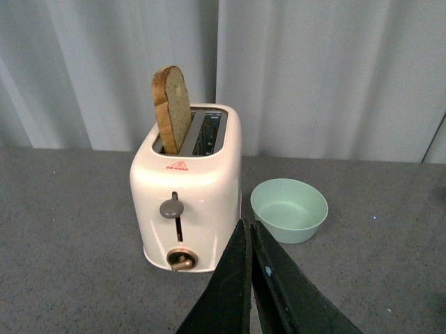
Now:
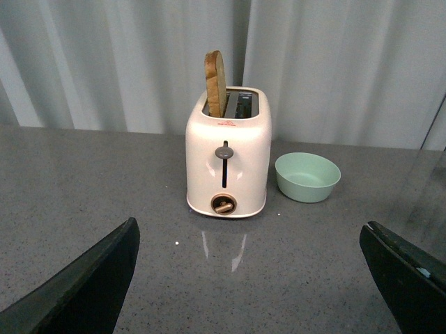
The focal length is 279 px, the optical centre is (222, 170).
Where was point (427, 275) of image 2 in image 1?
on the gripper
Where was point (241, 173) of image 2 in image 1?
[198, 226]
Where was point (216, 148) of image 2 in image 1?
[163, 201]
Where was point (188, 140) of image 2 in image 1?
[133, 188]
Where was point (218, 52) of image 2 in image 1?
[172, 69]
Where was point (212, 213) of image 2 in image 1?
[170, 268]
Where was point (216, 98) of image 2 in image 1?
[169, 129]
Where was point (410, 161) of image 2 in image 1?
[411, 178]
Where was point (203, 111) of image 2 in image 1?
[153, 146]
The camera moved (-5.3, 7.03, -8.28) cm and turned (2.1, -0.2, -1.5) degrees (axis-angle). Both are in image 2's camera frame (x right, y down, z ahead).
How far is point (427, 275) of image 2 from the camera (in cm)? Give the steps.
Match in image 1: it moves with the camera, so can't triangulate
Estimated depth ≈ 7.1 cm
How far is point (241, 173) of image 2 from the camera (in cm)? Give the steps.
Match in image 1: (198, 226)
Lens distortion: small
With the camera's turn undone = (198, 226) rotated by (-2.1, 0.2, 1.5) degrees = (197, 236)
Shift in y = 236 − 173 = 63 px
Pixels from centre = 236 − 170 = 66 px
Depth = (focal length × move down − pixels from centre × move ahead) ÷ shift = (279 × 7.03 − 66 × (-8.28)) ÷ 63 = (1961.37 − (-546.48)) ÷ 63 = 2507.85 ÷ 63 = 39.8 cm
